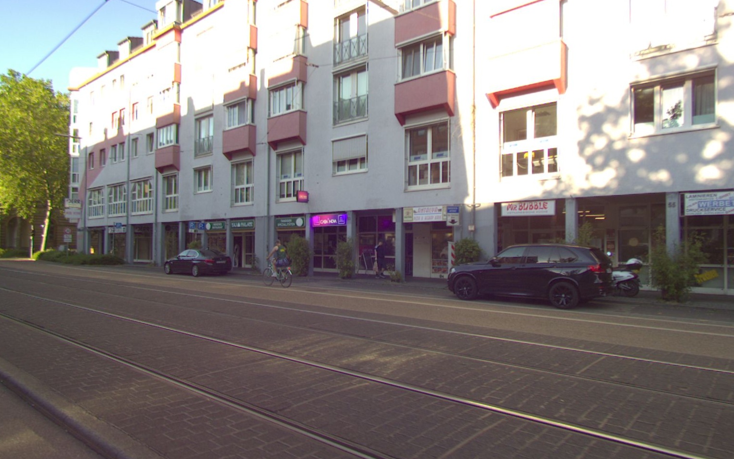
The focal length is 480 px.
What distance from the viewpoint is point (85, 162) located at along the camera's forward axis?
42889 mm

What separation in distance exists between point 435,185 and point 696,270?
9.55 metres

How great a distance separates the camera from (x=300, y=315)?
43.4 ft

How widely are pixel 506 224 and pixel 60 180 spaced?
146 ft

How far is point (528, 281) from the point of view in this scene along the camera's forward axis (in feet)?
44.4

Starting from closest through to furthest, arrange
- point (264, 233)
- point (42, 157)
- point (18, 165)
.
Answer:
point (264, 233), point (42, 157), point (18, 165)

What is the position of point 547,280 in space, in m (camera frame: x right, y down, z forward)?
(4.96, 1.36, 13.26)

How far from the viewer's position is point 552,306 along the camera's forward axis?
13.4 meters

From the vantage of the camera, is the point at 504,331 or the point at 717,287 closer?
the point at 504,331

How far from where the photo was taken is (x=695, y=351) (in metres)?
8.78

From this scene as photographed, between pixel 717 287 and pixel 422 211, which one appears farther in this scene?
pixel 422 211

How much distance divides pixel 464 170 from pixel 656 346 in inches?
399

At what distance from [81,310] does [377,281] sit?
1235 centimetres

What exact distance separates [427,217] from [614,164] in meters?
6.83

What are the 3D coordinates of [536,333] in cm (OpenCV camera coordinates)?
(370, 222, 1055)

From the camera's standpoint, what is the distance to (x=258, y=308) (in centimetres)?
1485

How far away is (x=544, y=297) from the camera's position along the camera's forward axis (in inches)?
519

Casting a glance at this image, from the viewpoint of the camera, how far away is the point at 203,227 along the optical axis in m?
29.8

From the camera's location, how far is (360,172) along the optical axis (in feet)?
72.5

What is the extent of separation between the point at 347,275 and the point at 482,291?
821 centimetres

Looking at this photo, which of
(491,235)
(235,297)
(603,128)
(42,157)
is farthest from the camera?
(42,157)

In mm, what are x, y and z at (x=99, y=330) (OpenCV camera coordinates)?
(-5497, 2010, 9771)

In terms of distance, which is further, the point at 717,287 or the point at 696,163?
the point at 717,287
